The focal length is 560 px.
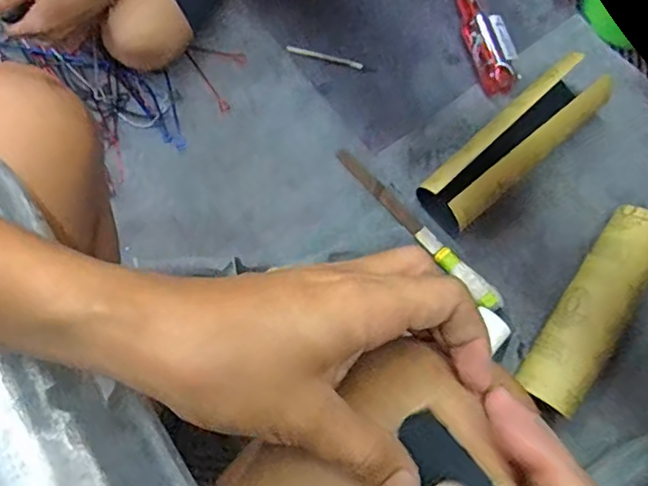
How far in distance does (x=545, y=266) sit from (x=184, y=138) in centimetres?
53.9

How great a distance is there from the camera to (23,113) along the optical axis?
1.123ft

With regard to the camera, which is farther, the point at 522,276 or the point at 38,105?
the point at 522,276

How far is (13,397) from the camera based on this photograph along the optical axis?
22.1 cm

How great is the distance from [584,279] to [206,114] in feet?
1.84

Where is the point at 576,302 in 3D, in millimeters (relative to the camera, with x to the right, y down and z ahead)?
(313, 74, 700)

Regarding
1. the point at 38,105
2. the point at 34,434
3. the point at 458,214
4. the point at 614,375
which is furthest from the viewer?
the point at 614,375

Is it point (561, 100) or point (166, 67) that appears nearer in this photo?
point (561, 100)

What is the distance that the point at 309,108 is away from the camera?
0.82 meters

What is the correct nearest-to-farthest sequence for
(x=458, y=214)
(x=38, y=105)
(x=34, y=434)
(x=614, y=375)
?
(x=34, y=434) < (x=38, y=105) < (x=458, y=214) < (x=614, y=375)

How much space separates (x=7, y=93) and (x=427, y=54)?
0.63 metres

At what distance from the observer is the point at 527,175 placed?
2.590ft

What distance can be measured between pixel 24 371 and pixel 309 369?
0.393 feet

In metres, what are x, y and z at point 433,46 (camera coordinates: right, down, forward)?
(0.161, -0.289, 0.831)

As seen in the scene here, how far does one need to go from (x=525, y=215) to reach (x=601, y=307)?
0.535 ft

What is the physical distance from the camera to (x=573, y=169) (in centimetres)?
79.5

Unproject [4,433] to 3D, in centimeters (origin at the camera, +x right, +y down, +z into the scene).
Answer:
(-12.2, 7.2, 21.4)

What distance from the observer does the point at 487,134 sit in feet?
2.40

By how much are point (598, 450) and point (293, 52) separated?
679mm

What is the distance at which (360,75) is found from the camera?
0.82 meters

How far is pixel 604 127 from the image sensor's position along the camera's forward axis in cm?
80.2

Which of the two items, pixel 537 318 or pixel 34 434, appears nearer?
pixel 34 434

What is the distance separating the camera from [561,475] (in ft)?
0.67
